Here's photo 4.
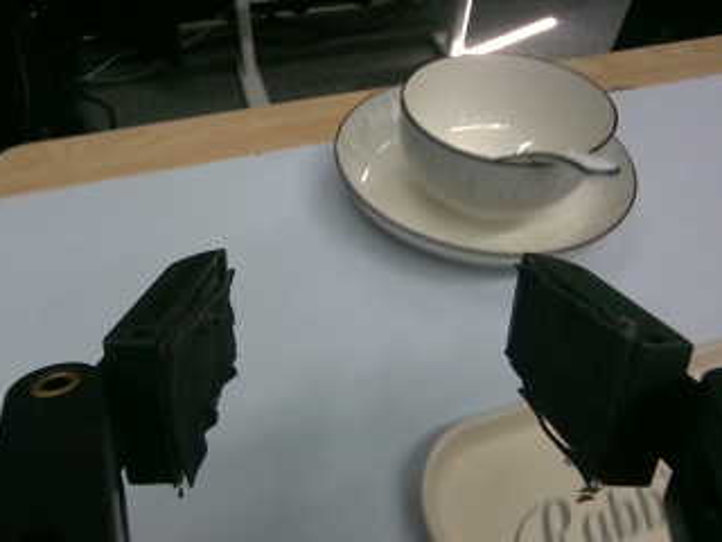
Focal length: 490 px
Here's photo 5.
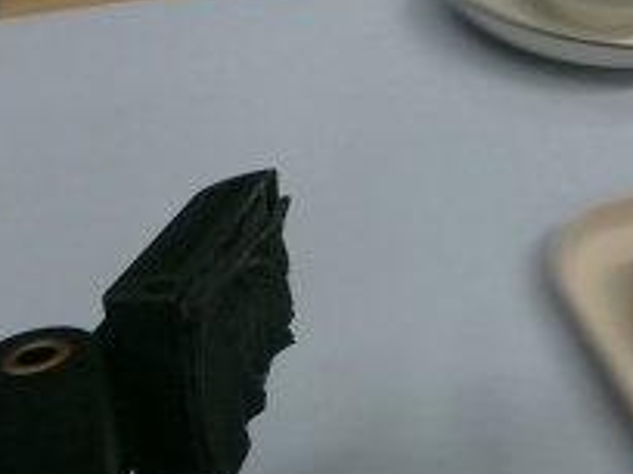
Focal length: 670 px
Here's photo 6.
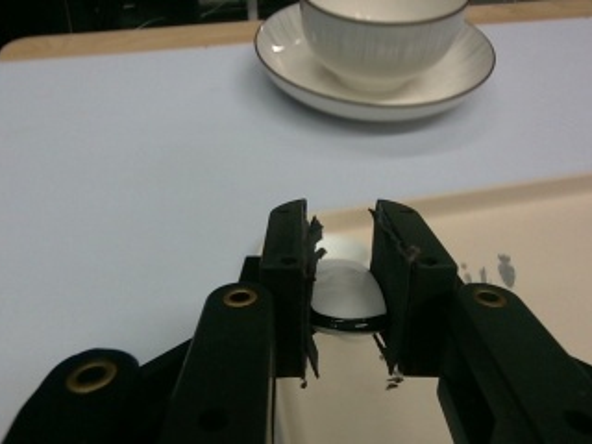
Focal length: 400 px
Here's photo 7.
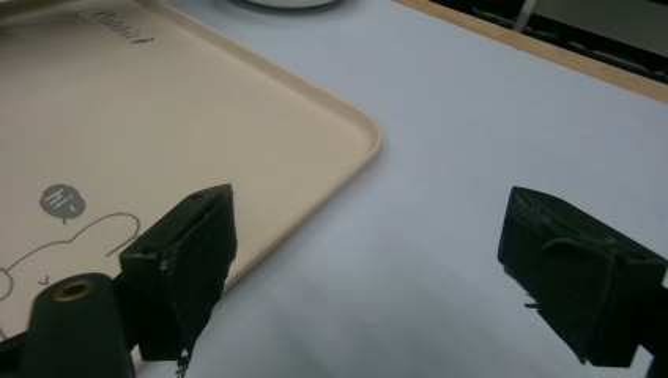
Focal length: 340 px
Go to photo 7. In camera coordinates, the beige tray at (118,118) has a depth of 24.8 cm.
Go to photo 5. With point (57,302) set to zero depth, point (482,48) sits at 8.4 cm.
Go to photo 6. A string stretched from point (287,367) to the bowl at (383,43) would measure 21.5 cm.
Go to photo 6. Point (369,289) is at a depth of 9.4 cm.
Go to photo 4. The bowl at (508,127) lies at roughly 32.0 cm from the camera.
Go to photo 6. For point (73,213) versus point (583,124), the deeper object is point (583,124).
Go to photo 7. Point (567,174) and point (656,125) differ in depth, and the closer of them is point (567,174).
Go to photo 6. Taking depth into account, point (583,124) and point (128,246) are 32.2 cm apart.
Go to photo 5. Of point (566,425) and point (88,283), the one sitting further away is point (88,283).
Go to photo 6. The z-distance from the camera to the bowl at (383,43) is 23.8 cm.
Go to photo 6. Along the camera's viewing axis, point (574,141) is 27.6 cm out.
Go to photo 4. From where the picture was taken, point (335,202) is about 31.9 cm away.
